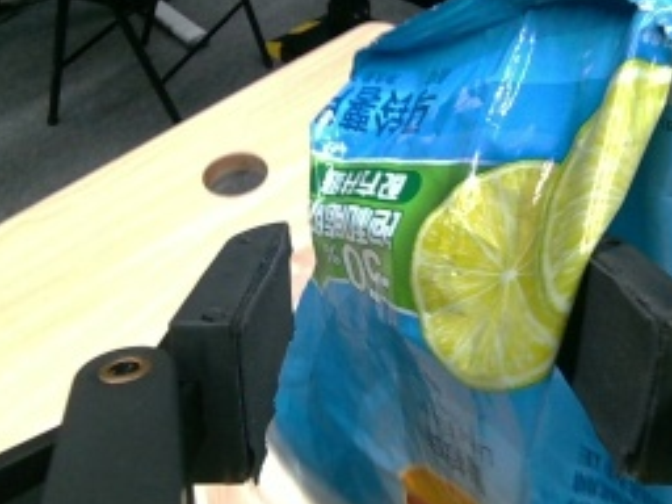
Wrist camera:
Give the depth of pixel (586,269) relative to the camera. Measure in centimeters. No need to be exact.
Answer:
9 cm.
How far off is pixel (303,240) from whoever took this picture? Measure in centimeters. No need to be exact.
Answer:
It's about 39 cm away.
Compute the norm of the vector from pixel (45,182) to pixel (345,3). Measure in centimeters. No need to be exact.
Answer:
That's roughly 94 cm.
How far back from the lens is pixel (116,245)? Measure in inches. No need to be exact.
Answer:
Roughly 16 in.
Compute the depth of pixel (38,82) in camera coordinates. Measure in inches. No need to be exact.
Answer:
I'd say 68 in.
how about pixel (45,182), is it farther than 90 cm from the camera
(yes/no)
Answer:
yes
